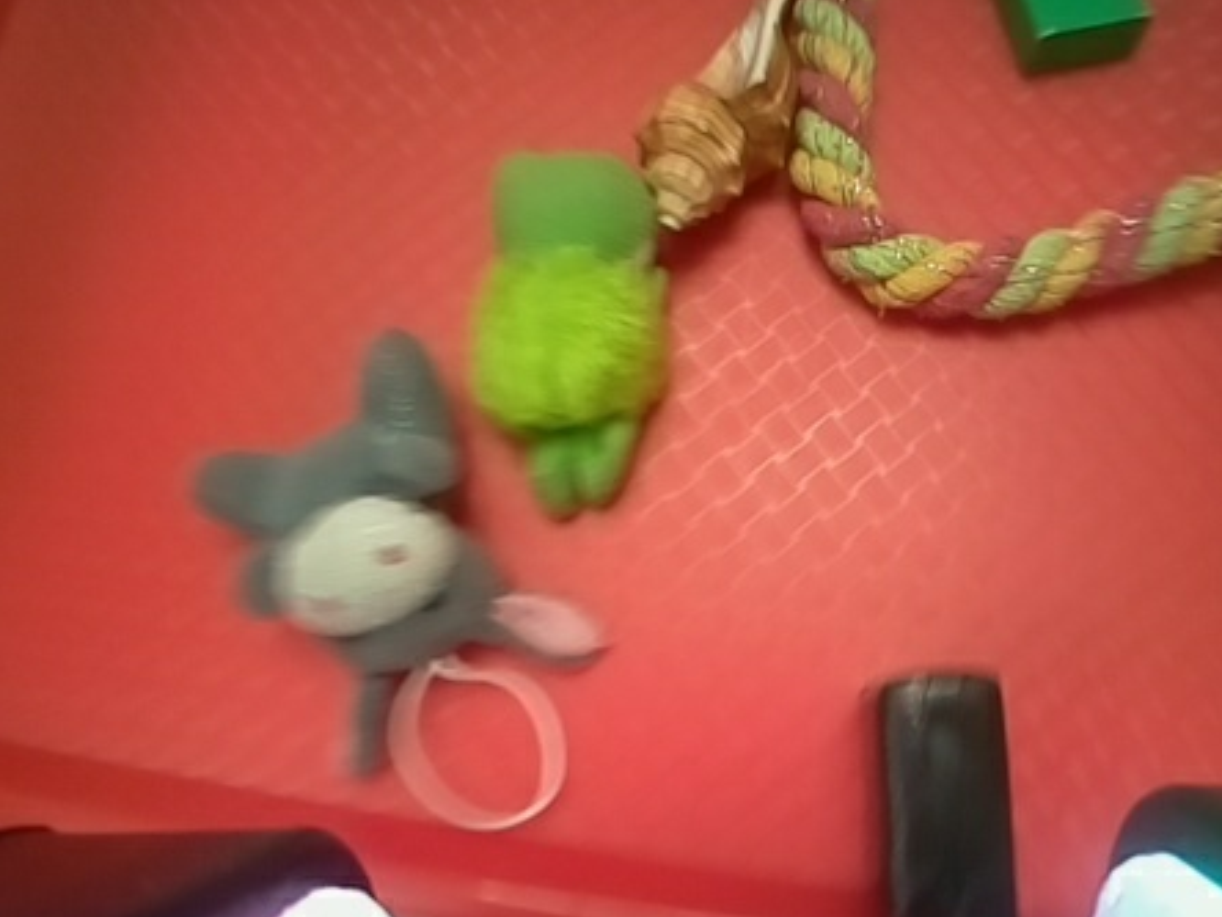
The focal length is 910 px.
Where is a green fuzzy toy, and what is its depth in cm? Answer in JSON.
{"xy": [571, 304], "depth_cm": 18.0}
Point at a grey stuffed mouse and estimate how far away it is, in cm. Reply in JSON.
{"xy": [370, 571], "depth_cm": 17.2}
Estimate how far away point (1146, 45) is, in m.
0.220
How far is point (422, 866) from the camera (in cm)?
19.0
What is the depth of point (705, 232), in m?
0.214
